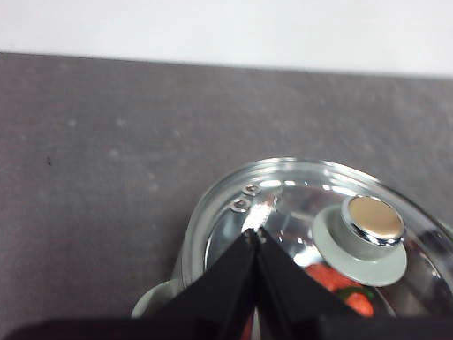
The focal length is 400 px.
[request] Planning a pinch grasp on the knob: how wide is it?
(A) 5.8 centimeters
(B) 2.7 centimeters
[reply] A
